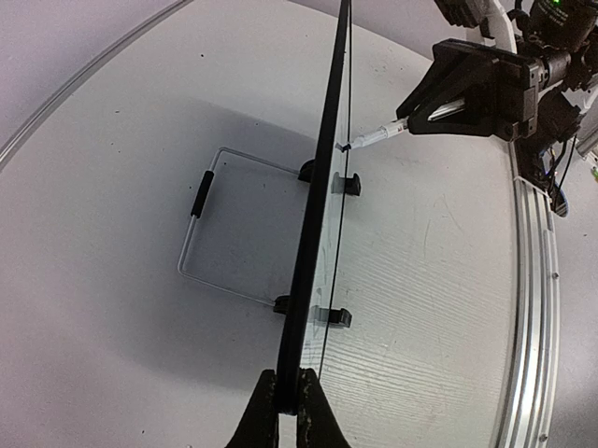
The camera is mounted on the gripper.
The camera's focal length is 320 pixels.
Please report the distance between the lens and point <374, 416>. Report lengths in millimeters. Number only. 262
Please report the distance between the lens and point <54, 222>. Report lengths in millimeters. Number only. 288
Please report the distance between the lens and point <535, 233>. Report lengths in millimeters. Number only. 409
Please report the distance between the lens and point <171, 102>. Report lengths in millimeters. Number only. 397
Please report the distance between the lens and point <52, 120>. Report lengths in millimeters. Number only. 350
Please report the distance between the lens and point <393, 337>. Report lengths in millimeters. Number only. 305
